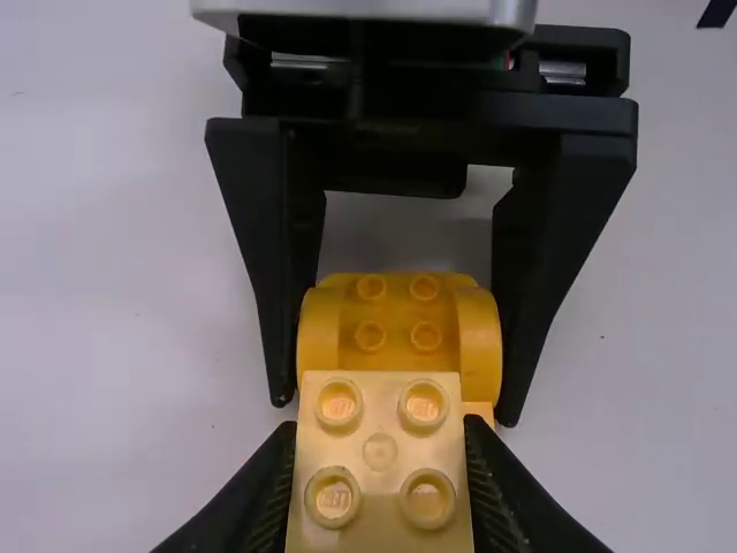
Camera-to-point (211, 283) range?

16.8 cm

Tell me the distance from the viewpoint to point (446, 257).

17.3 cm

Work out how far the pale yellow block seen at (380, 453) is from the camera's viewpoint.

8.4 cm

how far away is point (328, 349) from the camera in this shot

12.3 cm

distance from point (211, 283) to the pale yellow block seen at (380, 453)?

11.0 cm

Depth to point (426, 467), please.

8.3 cm

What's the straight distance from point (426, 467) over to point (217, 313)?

10.6 cm

